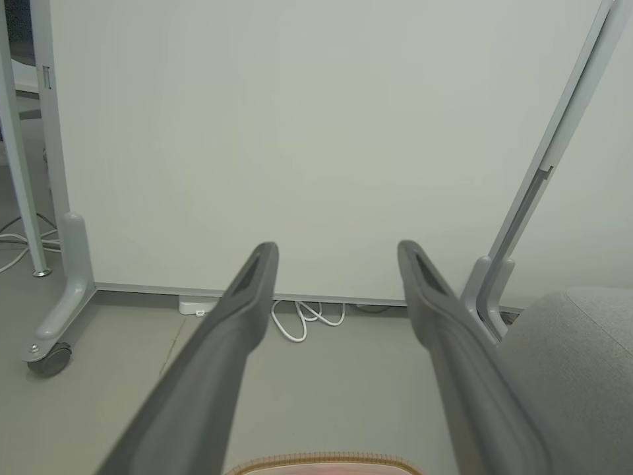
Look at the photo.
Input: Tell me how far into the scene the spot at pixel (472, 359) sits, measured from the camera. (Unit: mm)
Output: 61 millimetres
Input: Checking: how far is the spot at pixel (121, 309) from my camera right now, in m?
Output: 0.803 metres
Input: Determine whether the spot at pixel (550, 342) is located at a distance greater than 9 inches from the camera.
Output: yes
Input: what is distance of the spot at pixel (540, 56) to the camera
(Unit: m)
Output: 0.588 metres
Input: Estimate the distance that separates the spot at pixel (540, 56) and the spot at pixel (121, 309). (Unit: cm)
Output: 108.2 centimetres
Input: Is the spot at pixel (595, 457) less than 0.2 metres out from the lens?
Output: no
